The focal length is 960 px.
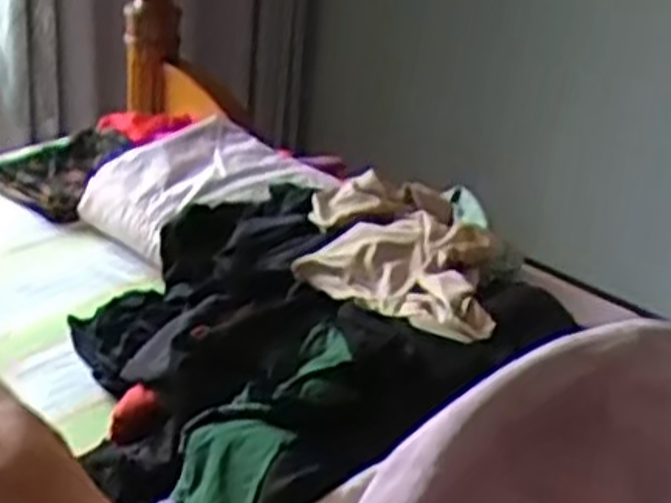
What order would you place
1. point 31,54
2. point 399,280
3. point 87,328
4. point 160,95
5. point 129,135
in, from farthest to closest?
point 31,54 > point 160,95 > point 129,135 > point 87,328 > point 399,280

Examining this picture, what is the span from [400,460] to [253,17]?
1974mm

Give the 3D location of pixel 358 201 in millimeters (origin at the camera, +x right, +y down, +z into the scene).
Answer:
(31, -66, 1281)

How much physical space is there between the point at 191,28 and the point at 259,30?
191 mm

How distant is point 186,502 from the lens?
88.3 centimetres

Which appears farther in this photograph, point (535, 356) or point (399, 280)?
point (399, 280)

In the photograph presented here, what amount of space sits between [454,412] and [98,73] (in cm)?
179.9

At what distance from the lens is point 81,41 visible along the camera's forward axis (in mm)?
2299

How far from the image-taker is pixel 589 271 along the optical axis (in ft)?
8.946

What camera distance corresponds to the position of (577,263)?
264.0 centimetres

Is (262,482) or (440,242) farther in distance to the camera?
(440,242)

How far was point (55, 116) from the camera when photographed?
2.323 m

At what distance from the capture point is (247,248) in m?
1.224

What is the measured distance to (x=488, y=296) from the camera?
1.129 metres

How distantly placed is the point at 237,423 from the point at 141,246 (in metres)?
0.571

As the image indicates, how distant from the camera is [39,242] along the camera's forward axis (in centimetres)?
147.1

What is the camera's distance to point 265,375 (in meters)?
0.989

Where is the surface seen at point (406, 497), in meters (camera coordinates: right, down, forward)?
(0.056, 0.194, 0.755)

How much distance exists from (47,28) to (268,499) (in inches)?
68.49

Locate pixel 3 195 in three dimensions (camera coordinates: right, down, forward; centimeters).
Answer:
(-54.0, -9.1, 155.3)

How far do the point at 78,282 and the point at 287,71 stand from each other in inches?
54.57

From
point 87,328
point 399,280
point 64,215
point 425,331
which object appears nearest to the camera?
point 425,331

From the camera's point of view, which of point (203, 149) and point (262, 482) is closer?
point (262, 482)
